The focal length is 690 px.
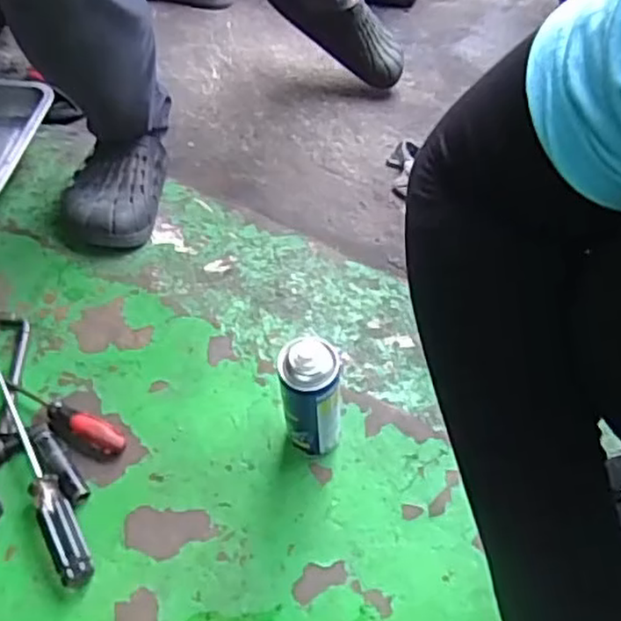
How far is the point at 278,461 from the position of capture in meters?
0.686

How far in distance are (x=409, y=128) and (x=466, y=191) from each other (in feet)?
2.747

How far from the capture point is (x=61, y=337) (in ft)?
2.520

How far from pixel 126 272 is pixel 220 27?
75.5cm

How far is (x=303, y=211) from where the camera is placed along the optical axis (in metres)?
0.980

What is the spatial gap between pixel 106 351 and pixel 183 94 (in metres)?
0.586

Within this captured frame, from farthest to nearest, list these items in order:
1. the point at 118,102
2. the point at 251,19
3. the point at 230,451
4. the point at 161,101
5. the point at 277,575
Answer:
the point at 251,19 > the point at 161,101 > the point at 118,102 > the point at 230,451 > the point at 277,575

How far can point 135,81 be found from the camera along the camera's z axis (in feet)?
2.492

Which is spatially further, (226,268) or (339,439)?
(226,268)

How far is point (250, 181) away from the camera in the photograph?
102.3cm

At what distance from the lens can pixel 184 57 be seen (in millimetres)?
1243

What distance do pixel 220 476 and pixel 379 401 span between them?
6.86 inches

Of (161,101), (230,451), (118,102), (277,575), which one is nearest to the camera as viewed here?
(277,575)

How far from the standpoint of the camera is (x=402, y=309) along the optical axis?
0.831 m

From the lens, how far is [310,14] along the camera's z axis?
108.4 cm

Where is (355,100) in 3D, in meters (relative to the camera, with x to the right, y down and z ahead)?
(0.079, -0.372, 1.197)

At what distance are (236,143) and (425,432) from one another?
595 mm

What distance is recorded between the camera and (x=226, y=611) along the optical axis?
2.003 feet

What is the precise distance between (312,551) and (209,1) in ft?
3.832

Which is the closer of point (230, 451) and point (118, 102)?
point (230, 451)

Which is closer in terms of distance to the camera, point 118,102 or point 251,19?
point 118,102

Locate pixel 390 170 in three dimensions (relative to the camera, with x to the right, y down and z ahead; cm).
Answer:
(12.3, -21.5, 104.5)

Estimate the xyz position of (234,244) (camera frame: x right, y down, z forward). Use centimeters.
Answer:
(-9.7, -8.5, 87.9)
